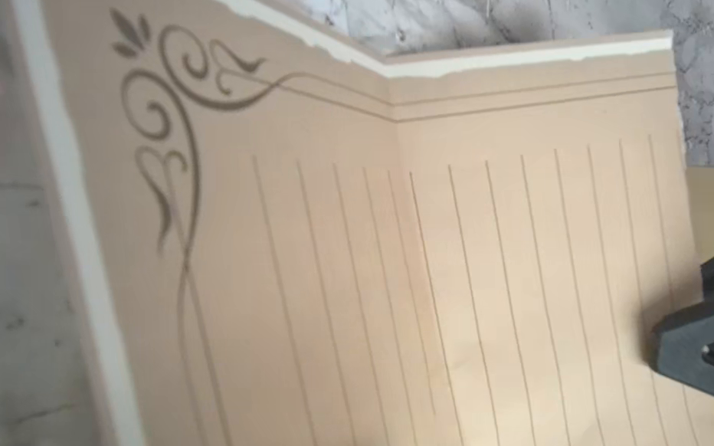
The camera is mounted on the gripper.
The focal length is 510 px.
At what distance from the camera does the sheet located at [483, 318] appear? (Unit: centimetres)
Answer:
About 13.8 cm from the camera.
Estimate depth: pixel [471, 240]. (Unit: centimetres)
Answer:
I'd estimate 14.0 cm.
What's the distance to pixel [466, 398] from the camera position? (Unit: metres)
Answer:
Estimated at 0.134 m.
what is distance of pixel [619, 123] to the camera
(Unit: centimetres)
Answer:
It's 15.0 cm away.
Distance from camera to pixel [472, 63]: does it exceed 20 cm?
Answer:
no
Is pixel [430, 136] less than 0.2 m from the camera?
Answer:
yes
